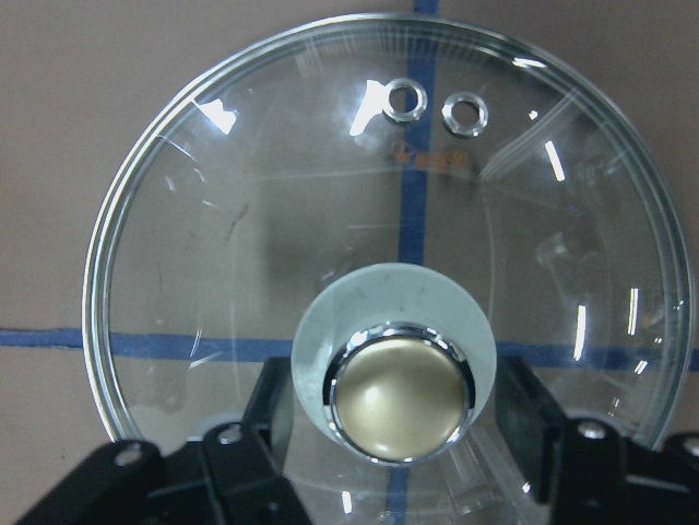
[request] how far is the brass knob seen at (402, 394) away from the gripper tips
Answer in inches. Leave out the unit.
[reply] 0.7
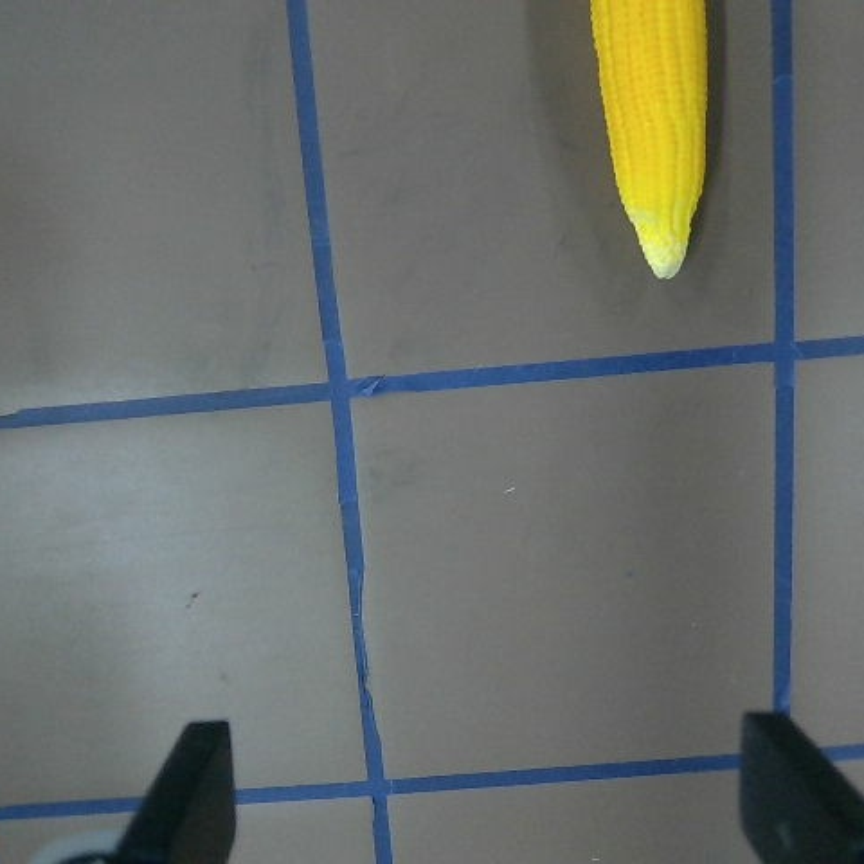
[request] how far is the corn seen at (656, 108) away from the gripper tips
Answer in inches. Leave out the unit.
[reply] 12.3
